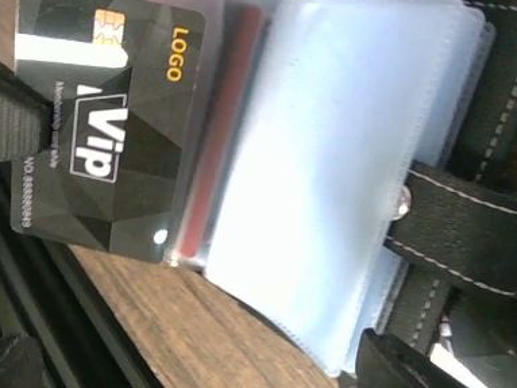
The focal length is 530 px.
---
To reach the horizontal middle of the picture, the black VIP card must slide right.
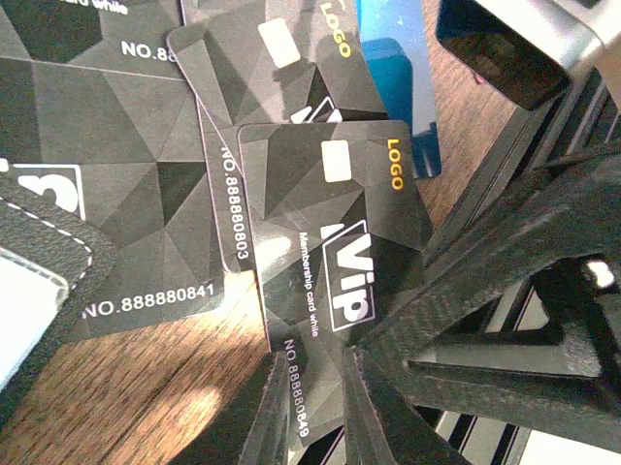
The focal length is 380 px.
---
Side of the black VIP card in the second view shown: left.
